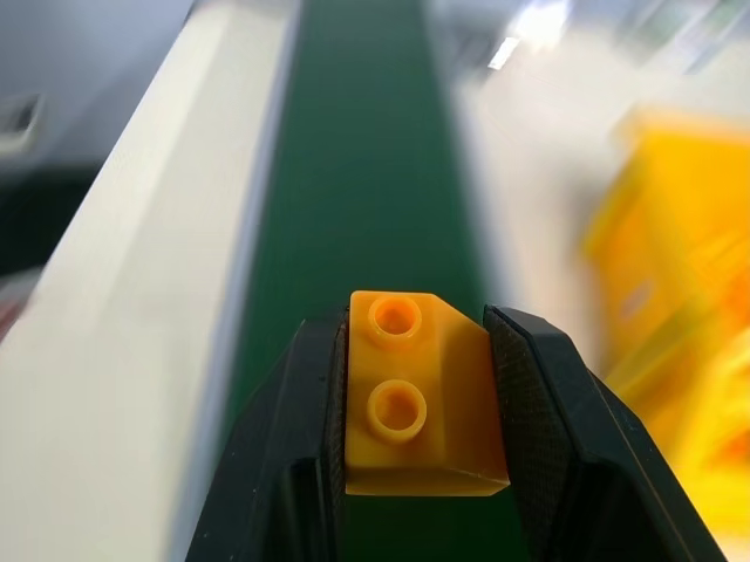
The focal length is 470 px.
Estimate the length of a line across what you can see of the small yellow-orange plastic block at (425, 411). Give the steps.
Actual size: about 4.0 cm
Opposite edges: (425, 294), (425, 494)
Apparent size = 494 - 294 = 200 px
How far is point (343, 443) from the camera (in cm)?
8.0
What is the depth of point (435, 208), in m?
0.178
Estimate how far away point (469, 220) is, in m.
0.176
